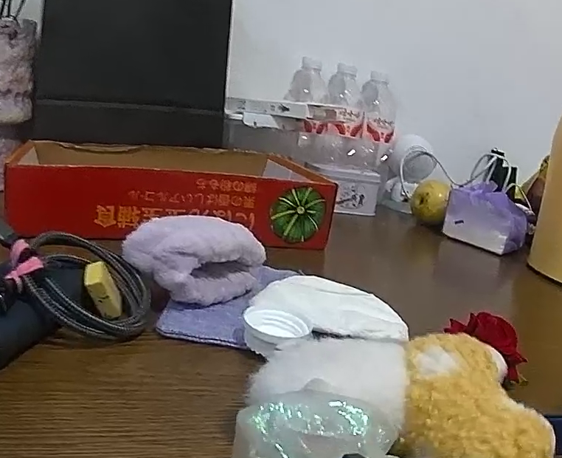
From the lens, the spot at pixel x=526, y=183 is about 103 centimeters away.
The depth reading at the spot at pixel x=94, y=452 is 21 centimeters.
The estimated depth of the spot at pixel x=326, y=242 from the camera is 58 centimeters.
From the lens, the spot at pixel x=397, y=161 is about 91 centimeters away.
